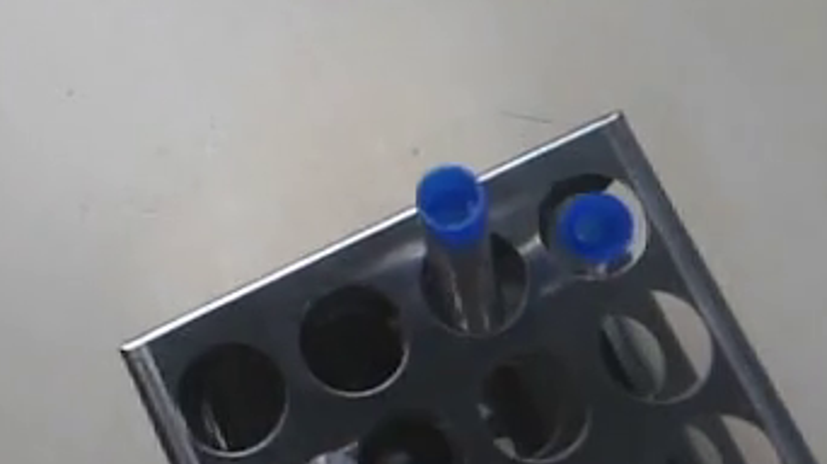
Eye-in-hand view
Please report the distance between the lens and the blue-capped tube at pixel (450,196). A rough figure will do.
19 centimeters
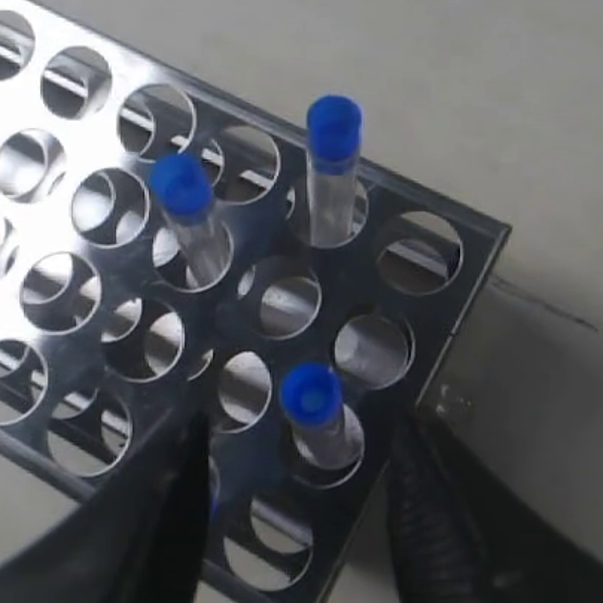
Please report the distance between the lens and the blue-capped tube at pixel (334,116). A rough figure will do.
15 centimeters
